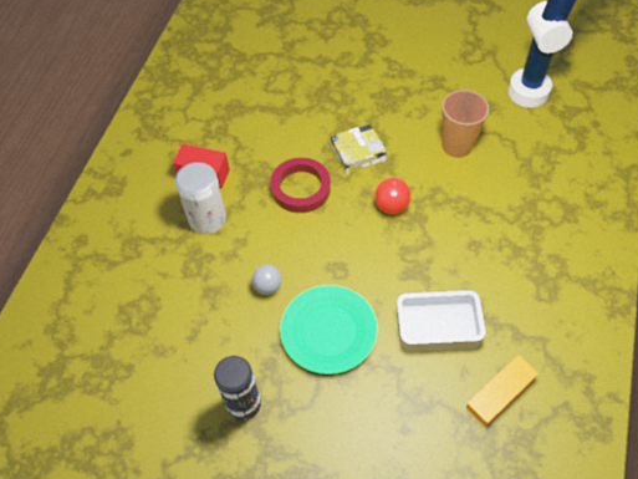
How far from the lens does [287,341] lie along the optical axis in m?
1.115

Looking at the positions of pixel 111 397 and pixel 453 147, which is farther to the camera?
pixel 453 147

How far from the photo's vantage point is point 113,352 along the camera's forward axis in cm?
112.9

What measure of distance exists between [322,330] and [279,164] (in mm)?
333

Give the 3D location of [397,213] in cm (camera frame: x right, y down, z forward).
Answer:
(13.8, -4.6, 124.2)

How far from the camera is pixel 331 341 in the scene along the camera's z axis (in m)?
1.124

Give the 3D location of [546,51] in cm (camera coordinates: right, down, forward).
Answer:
(40.7, -33.6, 126.8)

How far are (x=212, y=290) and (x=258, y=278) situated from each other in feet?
0.306

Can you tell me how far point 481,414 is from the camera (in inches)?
40.72

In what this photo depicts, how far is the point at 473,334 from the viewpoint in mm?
1124

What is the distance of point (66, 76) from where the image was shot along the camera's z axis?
100.68 inches

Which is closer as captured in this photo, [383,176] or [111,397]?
[111,397]

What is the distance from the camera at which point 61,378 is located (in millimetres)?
1108

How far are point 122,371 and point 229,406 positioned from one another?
20.9 cm

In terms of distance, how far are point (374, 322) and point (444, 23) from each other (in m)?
0.734

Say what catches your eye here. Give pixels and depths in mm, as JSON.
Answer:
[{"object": "can", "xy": [238, 387], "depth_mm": 952}, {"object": "cup", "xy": [463, 111], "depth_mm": 1304}, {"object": "box", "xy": [358, 148], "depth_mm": 1305}, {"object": "ball", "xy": [266, 279], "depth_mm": 1140}]

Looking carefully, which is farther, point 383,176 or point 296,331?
point 383,176

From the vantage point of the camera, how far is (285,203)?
4.098 ft
